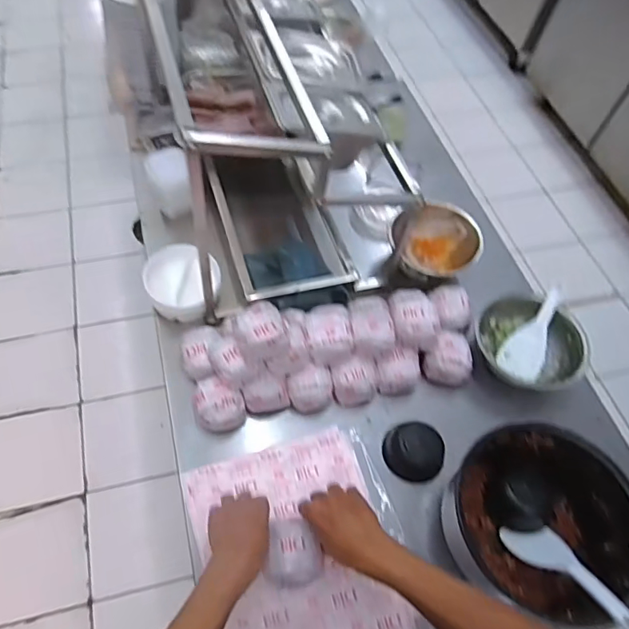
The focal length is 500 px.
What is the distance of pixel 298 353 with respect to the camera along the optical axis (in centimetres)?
76.2

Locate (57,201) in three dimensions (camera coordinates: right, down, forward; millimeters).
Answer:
(-1077, -473, 2042)

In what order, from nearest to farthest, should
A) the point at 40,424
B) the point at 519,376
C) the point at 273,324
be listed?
the point at 273,324
the point at 519,376
the point at 40,424

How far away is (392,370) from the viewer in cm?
81.1

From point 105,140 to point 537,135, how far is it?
200.5cm

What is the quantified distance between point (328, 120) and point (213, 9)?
1.906 feet

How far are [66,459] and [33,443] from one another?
0.123 m

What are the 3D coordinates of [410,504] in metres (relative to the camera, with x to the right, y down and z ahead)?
(0.139, 0.279, 0.749)

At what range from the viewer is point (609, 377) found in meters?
2.090

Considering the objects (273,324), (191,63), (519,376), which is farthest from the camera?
(191,63)

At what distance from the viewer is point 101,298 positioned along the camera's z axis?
5.982ft

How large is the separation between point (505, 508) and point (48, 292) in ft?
5.512

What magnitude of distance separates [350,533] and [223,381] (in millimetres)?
288

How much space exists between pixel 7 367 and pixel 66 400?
24.0cm

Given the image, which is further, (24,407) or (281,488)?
(24,407)

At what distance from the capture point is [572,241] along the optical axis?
226.4cm

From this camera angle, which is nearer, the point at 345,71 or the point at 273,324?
the point at 273,324

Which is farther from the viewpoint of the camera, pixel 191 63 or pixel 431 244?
pixel 191 63

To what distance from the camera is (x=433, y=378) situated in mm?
850

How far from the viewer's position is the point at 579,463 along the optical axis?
707 mm

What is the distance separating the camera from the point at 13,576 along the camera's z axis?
1301mm

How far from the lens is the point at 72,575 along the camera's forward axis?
1.327 m

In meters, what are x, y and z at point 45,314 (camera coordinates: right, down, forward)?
(-0.970, 0.000, 1.746)
